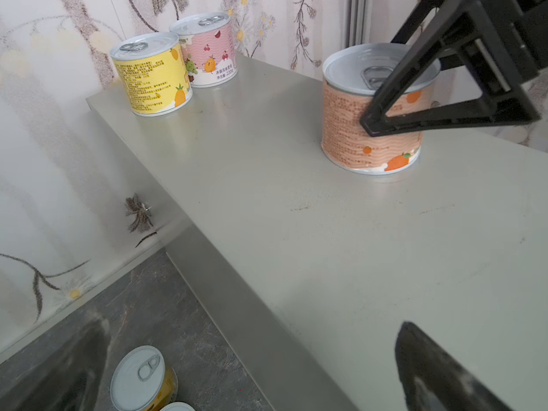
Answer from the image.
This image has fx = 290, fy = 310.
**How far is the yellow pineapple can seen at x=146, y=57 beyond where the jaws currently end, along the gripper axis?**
around 24.0 centimeters

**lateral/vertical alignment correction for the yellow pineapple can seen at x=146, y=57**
left: 9.8 centimeters, up: 4.8 centimeters

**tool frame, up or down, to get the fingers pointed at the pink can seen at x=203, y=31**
up

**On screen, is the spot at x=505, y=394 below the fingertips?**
yes

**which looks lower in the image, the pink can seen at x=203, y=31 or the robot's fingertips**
the robot's fingertips

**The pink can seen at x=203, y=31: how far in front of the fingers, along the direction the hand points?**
around 29.1 centimeters

